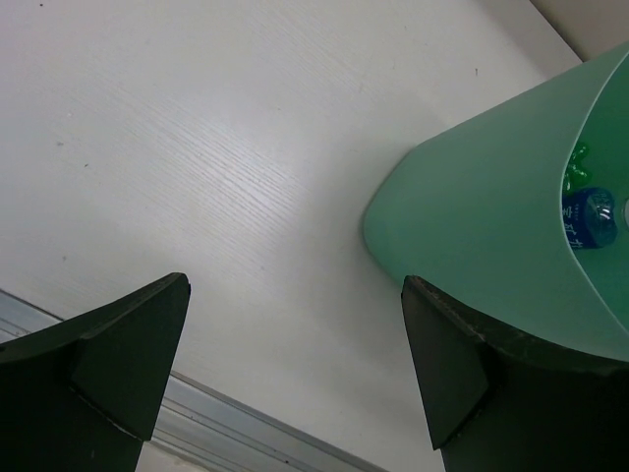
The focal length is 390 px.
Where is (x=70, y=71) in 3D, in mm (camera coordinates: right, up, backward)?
(-218, 155, -351)

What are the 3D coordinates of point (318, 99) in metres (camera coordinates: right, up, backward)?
(0.014, 0.161, -0.444)

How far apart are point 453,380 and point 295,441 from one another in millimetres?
380

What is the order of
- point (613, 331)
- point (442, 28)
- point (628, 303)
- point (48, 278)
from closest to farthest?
point (613, 331) → point (48, 278) → point (628, 303) → point (442, 28)

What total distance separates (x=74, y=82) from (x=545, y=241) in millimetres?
406

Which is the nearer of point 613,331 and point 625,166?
point 613,331

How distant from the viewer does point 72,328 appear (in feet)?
0.295

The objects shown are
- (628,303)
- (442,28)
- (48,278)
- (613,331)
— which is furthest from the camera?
(442,28)

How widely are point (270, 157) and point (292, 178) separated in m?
0.033

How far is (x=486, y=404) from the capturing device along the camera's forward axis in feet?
0.263

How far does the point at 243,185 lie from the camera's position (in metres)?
0.409

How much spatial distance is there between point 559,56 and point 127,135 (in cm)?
64.7

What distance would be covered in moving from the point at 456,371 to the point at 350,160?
0.383 meters

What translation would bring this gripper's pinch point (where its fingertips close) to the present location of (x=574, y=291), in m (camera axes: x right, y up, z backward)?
(0.169, -0.015, -0.084)

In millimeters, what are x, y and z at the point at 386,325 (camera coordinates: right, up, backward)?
(97, -105, -471)

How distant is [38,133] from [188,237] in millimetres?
159

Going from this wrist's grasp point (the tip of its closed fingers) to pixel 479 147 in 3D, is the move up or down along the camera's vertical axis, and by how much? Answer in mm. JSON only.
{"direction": "up", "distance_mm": 90}

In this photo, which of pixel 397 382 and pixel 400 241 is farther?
pixel 397 382

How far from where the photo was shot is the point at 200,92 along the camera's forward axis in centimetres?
39.5

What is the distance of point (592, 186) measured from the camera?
0.377 metres

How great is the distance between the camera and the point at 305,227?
0.434 m

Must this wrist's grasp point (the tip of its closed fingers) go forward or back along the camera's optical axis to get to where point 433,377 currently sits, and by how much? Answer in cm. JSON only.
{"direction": "back", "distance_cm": 3.6}

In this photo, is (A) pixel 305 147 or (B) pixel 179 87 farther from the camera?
(A) pixel 305 147

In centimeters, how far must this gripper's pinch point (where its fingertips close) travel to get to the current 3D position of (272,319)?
27.9

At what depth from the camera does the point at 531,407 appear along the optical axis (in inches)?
2.51

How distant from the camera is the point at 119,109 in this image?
1.202 feet

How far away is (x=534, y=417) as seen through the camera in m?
0.063
